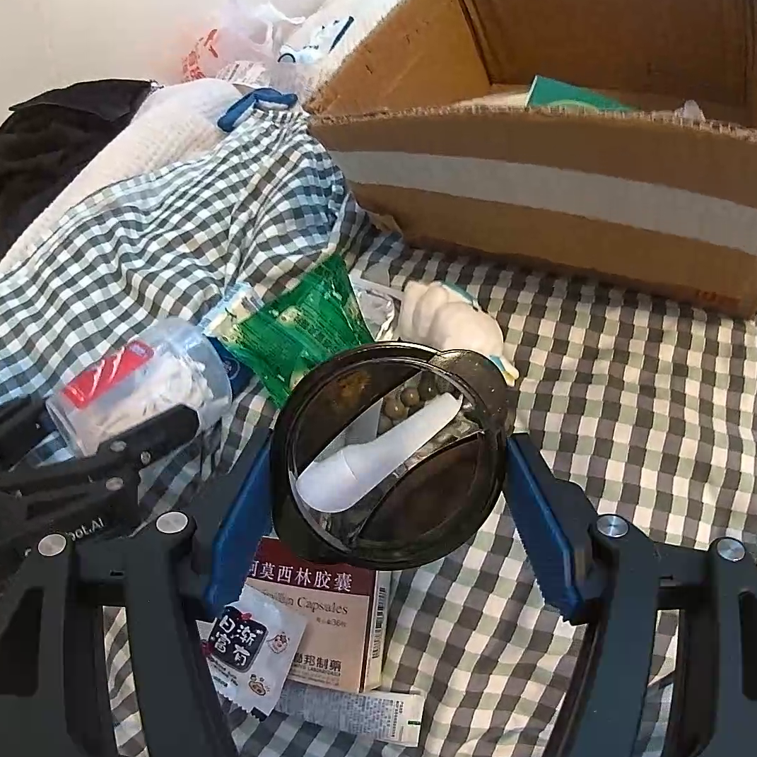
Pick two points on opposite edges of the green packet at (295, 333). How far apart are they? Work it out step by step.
True span ~ 7.3 cm
Opposite edges: (249, 367), (354, 292)
Apparent span = sqrt((354 - 249)**2 + (367 - 292)**2) = 129 px
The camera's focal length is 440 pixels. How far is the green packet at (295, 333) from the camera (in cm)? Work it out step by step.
Distance = focal length * true span / apparent span = 440 * 7.3 / 129 = 24.9 cm
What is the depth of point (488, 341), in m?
0.219
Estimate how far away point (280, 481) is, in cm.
10.9
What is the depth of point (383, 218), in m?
0.273
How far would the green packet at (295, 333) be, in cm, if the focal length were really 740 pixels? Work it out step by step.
Distance = focal length * true span / apparent span = 740 * 7.3 / 129 = 41.9 cm
